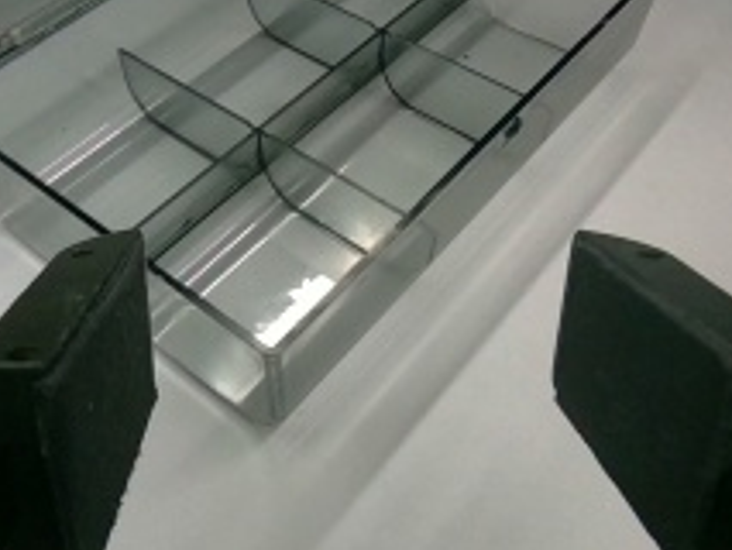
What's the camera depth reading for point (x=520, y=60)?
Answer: It's about 274 mm away.
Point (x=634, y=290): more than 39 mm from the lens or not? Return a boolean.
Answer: true
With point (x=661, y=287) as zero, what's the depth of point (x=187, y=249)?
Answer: It's 124 mm farther away.
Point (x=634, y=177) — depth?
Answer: The depth is 244 mm.
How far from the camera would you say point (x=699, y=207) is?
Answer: Estimated at 237 mm.
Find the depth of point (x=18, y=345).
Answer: Roughly 73 mm from the viewpoint.
